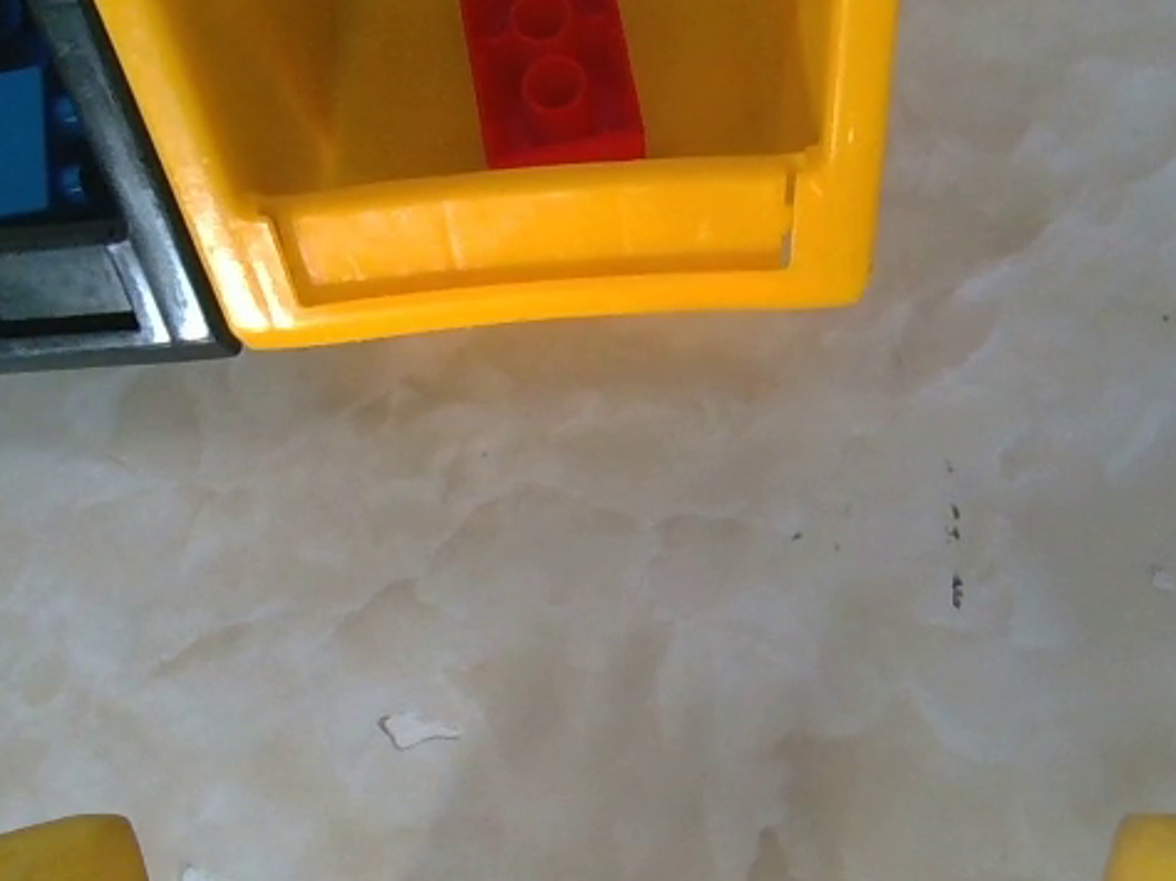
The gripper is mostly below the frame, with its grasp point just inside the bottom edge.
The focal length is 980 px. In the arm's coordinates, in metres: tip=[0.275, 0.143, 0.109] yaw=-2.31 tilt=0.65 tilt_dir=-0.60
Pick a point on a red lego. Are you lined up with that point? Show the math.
Red lego: at (547, 33)
Spot straight below the gripper: (678, 774)
Offset right in the picture ≈ -0.023 m
Offset up in the picture ≈ 0.150 m
Picture right, in the arm's axes = (cos(yaw), sin(yaw)) = (cos(-2.31), sin(-2.31)) = (-0.674, -0.739)
Picture up, in the arm's axes = (-sin(yaw), cos(yaw)) = (0.739, -0.674)
Move = offset right × picture right + offset up × picture up = -0.023 × (-0.674, -0.739) + 0.150 × (0.739, -0.674) = (0.126, -0.084) m
New position = tip + move = (0.275, 0.143) + (0.126, -0.084) = (0.401, 0.059) m
Length of the move = √(0.126² + (-0.084)²) = 0.151 m
Lined up (within 0.02 m)? 0.151 ≥ 0.02, so no
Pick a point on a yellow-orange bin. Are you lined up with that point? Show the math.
Yellow-orange bin: at (281, 26)
Spot straight below the gripper: (678, 774)
Offset right in the picture ≈ -0.074 m
Offset up in the picture ≈ 0.146 m
Picture right, in the arm's axes = (cos(yaw), sin(yaw)) = (cos(-2.31), sin(-2.31)) = (-0.674, -0.739)
Picture up, in the arm's axes = (-sin(yaw), cos(yaw)) = (0.739, -0.674)
Move = offset right × picture right + offset up × picture up = -0.074 × (-0.674, -0.739) + 0.146 × (0.739, -0.674) = (0.158, -0.044) m
New position = tip + move = (0.275, 0.143) + (0.158, -0.044) = (0.433, 0.099) m
Length of the move = √(0.158² + (-0.044)²) = 0.164 m
Lined up (within 0.02 m)? 0.164 ≥ 0.02, so no
